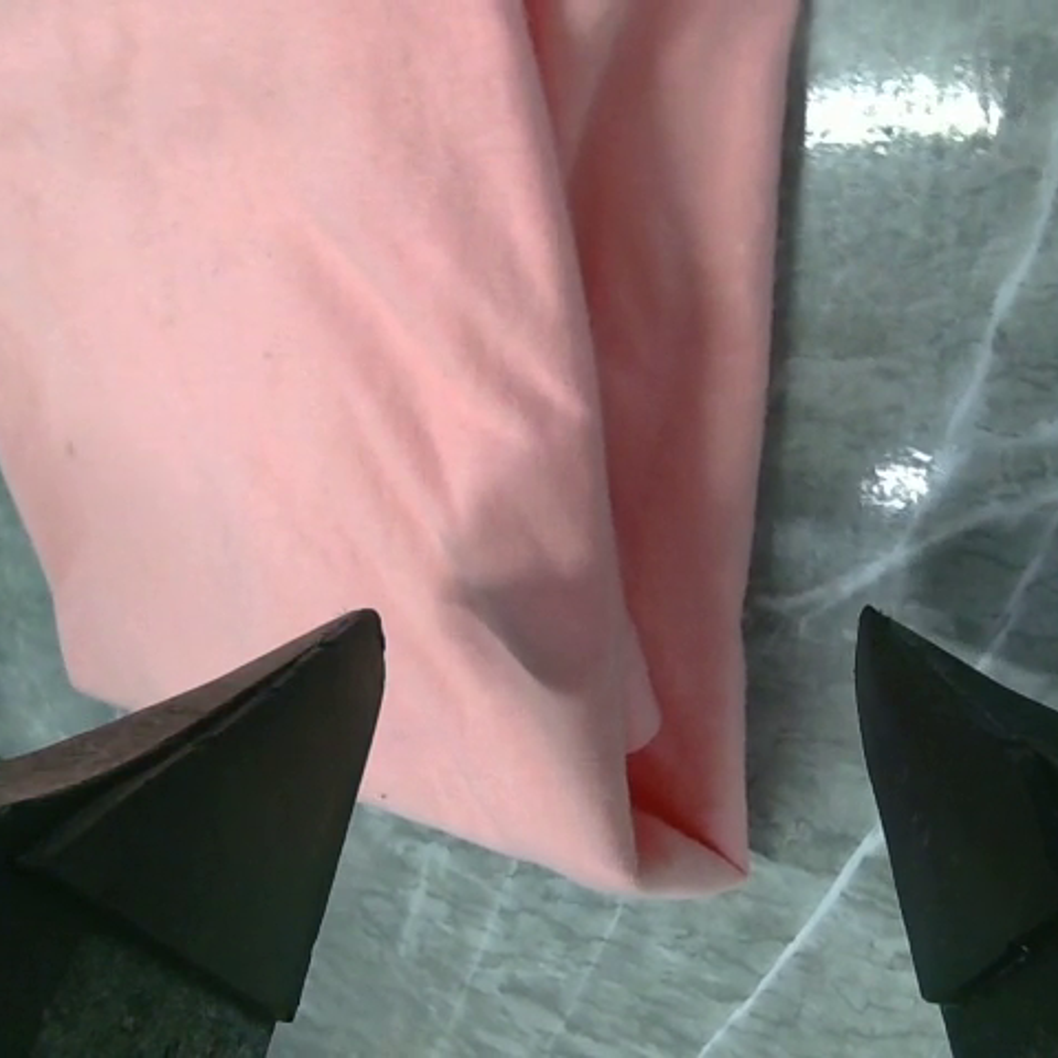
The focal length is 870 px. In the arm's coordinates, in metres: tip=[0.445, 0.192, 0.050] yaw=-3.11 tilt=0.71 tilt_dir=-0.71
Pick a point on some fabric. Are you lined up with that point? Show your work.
Fabric: at (347, 303)
Where the gripper would land, going straight down: (614, 632)
Gap right in the picture ≈ -0.049 m
Gap up in the picture ≈ 0.053 m
Picture right, in the arm's axes = (cos(yaw), sin(yaw)) = (cos(-3.11), sin(-3.11)) = (-1.000, -0.032)
Picture up, in the arm's axes = (-sin(yaw), cos(yaw)) = (0.032, -1.000)
Move = gap right * picture right + gap up * picture up = -0.049 * (-1.000, -0.032) + 0.053 * (0.032, -1.000) = (0.051, -0.051) m
Goal = tip + move = (0.445, 0.192) + (0.051, -0.051) = (0.496, 0.141) m
Length of the move = sqrt(0.051^2 + (-0.051)^2) = 0.072 m
Lined up (within 0.02 m)? 0.072 >= 0.02, so no
